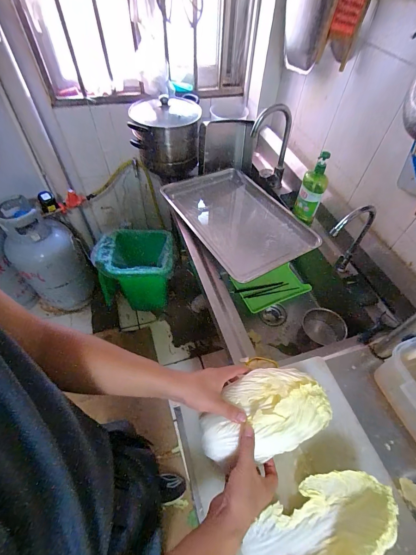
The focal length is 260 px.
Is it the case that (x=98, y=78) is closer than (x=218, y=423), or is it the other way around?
(x=218, y=423)

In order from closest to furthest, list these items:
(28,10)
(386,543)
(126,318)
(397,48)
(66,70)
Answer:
(386,543) < (397,48) < (28,10) < (66,70) < (126,318)

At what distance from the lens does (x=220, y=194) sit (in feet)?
4.049

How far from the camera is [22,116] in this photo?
4.238ft

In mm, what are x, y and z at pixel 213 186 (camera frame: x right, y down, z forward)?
(31, -400, 1241)

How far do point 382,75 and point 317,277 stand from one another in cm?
63.2

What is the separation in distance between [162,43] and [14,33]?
1.956ft

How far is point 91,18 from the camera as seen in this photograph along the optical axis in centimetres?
115.3

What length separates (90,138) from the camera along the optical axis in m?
1.455

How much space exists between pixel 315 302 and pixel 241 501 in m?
0.823

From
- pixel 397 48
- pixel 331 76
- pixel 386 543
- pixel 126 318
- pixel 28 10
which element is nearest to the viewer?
pixel 386 543

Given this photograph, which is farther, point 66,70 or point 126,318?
point 126,318

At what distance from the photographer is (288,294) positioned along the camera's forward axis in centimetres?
110.0

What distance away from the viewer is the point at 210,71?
1511 mm

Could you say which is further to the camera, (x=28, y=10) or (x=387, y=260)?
(x=28, y=10)

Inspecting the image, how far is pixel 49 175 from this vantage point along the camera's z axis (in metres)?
1.479

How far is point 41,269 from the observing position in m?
1.404

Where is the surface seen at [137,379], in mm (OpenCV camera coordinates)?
(-113, 168, 416)

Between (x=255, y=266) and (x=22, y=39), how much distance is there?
4.444ft

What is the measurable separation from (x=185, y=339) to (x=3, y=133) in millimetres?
1388

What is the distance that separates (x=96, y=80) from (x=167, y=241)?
0.794 metres

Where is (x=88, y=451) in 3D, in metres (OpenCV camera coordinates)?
(-0.143, 0.210, 0.302)

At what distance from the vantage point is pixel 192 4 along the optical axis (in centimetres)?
122.5
